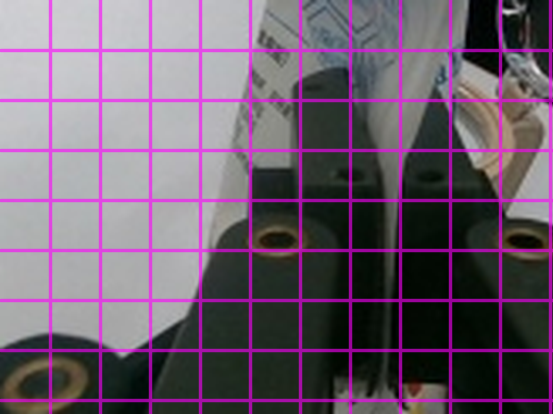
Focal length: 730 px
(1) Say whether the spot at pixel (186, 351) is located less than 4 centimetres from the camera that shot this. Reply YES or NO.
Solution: NO
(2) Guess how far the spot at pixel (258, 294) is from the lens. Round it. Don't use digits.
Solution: seven centimetres
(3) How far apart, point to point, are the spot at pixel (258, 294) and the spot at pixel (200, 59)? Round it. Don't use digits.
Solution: thirty-nine centimetres
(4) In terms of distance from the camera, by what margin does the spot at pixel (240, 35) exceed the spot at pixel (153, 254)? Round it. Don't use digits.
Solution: fourteen centimetres
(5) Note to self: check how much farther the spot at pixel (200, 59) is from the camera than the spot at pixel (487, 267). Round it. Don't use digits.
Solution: thirty-seven centimetres
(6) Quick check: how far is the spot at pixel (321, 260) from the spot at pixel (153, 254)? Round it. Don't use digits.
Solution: twenty-six centimetres
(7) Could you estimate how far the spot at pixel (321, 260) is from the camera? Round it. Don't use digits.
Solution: eight centimetres
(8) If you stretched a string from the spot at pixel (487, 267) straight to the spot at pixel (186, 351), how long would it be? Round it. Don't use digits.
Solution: three centimetres
